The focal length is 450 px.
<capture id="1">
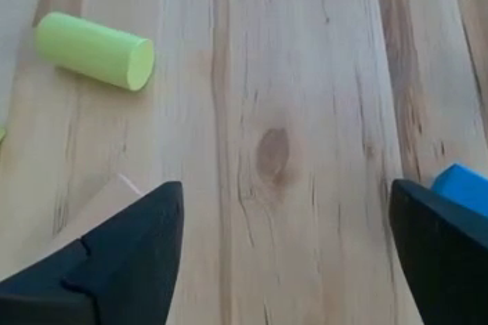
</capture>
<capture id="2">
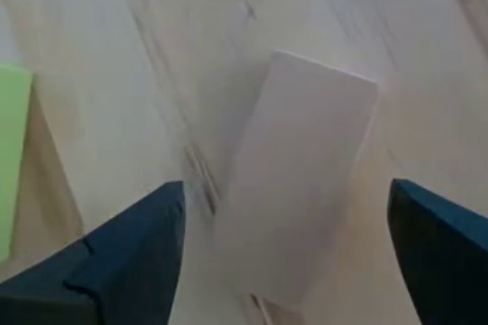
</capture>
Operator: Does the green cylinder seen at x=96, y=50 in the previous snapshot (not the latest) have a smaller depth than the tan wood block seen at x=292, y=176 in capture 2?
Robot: No.
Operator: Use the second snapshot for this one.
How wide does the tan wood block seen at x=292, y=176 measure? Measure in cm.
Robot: 3.0 centimeters.
